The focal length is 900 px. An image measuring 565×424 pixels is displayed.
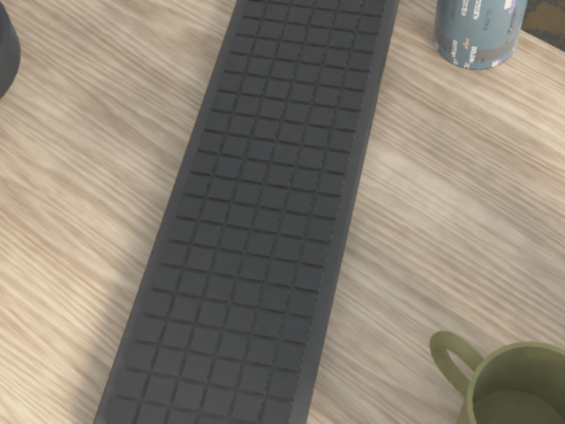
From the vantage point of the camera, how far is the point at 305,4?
2.394 ft

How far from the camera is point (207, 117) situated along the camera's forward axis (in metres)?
0.68

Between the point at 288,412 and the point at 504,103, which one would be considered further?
the point at 504,103

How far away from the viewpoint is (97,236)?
65.0 centimetres

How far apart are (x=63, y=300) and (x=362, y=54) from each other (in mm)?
291

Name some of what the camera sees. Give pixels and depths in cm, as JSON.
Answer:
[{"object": "keyboard", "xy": [256, 221], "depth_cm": 62.9}, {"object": "mug", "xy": [517, 382], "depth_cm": 55.7}]

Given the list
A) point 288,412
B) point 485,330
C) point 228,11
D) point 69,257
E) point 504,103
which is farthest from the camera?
point 228,11

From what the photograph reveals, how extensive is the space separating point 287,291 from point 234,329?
1.70 inches

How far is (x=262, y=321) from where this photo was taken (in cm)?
59.0

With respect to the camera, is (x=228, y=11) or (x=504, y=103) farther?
(x=228, y=11)

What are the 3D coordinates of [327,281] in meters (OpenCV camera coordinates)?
(0.030, 0.046, 0.605)

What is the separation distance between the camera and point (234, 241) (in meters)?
0.62

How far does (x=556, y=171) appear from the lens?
2.150ft

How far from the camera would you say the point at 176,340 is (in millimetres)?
587

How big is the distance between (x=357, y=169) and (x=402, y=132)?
0.181ft

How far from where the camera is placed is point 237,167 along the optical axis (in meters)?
0.65

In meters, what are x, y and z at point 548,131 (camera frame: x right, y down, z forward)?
(0.198, -0.060, 0.674)

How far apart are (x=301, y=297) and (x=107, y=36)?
296 millimetres
